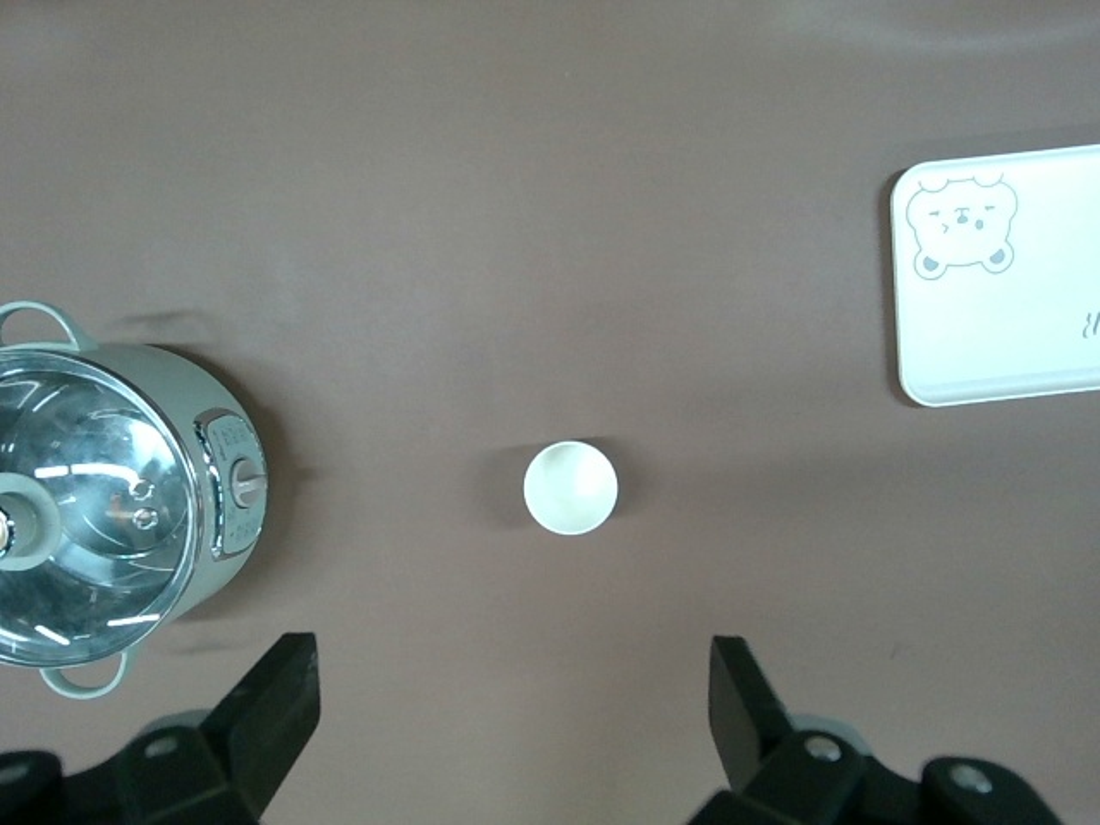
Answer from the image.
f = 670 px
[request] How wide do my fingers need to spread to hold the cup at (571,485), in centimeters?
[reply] 7.6 cm
